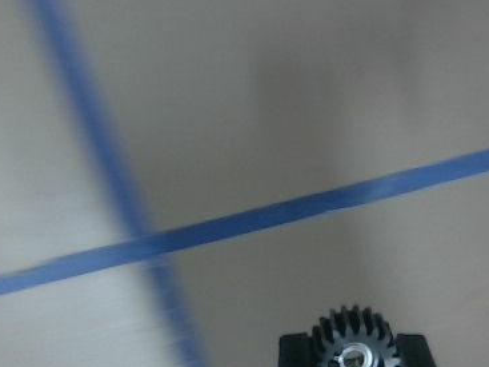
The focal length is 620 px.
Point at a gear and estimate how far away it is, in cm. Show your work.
Pixel: (356, 355)
Endpoints: (315, 357), (398, 354)
Span in pixels = √((398 − 315)² + (357 − 354)²) = 83 px
True span ≈ 1.9 cm
Depth = focal length × true span / span in pixels = 620 × 1.9 / 83 = 14.2 cm
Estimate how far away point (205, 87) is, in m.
0.244
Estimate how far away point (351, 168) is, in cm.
25.9
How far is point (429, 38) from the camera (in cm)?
24.8
